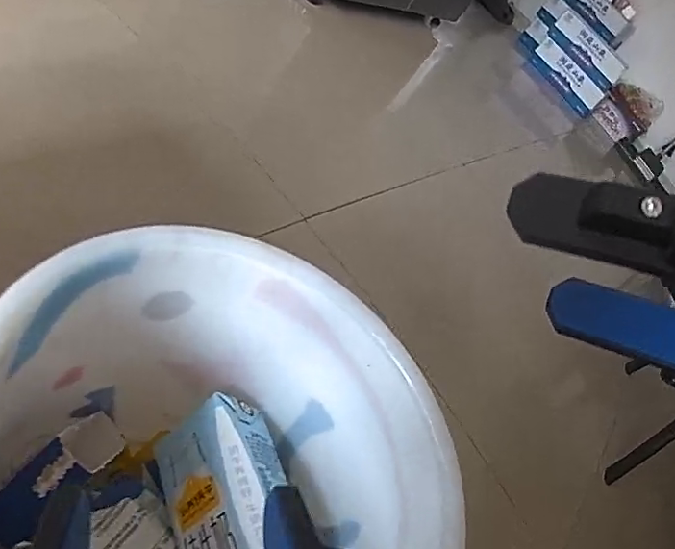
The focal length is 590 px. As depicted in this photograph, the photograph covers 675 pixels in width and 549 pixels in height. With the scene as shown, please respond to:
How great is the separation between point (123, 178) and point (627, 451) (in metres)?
1.01

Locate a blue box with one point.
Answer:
(34, 486)

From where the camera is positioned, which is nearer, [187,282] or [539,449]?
[187,282]

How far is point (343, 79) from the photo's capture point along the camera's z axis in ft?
3.88

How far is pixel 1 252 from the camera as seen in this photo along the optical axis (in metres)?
0.50

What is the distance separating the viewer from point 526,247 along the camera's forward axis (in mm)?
1209

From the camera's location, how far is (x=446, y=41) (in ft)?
6.30

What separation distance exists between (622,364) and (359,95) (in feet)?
2.65

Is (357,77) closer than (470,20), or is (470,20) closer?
(357,77)

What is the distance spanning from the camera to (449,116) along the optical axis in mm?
1409

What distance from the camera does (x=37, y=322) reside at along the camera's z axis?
0.17 meters

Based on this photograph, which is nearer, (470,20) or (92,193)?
(92,193)

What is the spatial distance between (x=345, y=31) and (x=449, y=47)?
0.63 meters

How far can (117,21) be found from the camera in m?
0.87

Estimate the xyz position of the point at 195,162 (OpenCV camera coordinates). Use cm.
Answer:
(-17.8, -14.8, 74.4)

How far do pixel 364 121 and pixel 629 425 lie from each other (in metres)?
0.80

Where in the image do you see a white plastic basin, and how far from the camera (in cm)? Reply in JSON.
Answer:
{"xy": [404, 444], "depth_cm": 23.8}

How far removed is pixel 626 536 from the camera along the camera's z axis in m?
0.88

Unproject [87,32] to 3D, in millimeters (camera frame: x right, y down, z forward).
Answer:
(-358, -387, 802)

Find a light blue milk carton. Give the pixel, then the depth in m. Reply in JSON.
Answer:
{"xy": [216, 510], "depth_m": 0.229}
